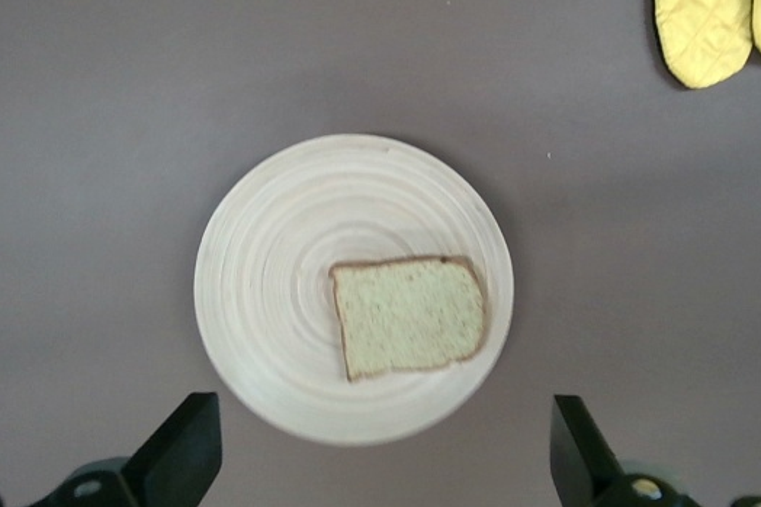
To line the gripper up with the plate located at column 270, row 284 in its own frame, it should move 5.5in left and 1.6in down.
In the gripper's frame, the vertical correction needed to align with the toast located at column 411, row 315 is 2.7in down.
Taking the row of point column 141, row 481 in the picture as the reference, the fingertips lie above it.
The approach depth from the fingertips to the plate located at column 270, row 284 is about 15.5in.
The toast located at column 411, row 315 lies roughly 15.3in from the fingertips.
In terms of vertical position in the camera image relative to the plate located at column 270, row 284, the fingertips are further down.
